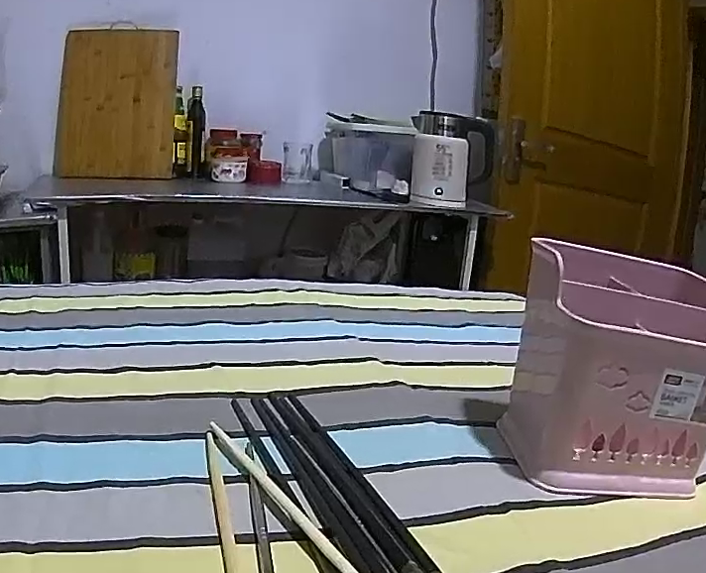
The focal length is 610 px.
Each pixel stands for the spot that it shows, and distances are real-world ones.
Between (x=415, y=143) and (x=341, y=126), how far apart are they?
0.232m

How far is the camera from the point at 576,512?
13.20 inches

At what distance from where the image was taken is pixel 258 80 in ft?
5.640

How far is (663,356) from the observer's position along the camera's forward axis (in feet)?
1.123

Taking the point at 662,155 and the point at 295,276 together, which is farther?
the point at 662,155

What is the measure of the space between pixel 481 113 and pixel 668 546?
1.879 meters

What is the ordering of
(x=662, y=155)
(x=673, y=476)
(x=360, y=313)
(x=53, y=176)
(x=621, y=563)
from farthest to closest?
(x=662, y=155) → (x=53, y=176) → (x=360, y=313) → (x=673, y=476) → (x=621, y=563)

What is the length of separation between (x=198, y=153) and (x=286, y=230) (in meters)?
0.331

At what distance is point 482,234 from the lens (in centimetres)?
174.8

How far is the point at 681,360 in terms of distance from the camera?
1.133 ft

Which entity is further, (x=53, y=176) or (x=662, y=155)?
(x=662, y=155)

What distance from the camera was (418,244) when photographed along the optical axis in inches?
76.07

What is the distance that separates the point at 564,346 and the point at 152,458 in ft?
0.831

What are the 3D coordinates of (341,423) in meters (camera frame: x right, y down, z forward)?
(-0.007, 0.091, 0.400)

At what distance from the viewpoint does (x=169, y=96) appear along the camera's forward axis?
1.570m

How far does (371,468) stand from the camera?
35.1 cm

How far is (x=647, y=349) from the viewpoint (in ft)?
1.118

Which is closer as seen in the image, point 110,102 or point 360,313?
point 360,313

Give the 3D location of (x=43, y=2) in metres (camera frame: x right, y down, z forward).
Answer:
(-0.786, -0.853, 1.431)

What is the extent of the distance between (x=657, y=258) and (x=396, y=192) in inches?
43.83

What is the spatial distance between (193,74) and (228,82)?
0.335ft

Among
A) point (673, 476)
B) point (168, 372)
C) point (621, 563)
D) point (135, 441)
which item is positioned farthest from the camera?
point (168, 372)

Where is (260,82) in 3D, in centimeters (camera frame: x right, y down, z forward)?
(-24.0, -60.8, 172.2)
